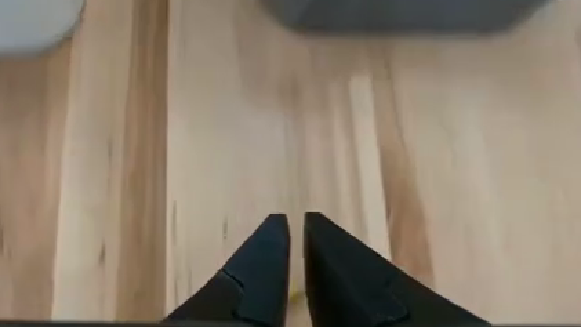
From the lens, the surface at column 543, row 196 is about 18.5 cm away.
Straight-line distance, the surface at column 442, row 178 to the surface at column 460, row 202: 1.1 cm.
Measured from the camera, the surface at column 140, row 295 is 16.8 cm away.
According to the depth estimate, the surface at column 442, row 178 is 18.5 cm from the camera.
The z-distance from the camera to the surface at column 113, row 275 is 16.9 cm.
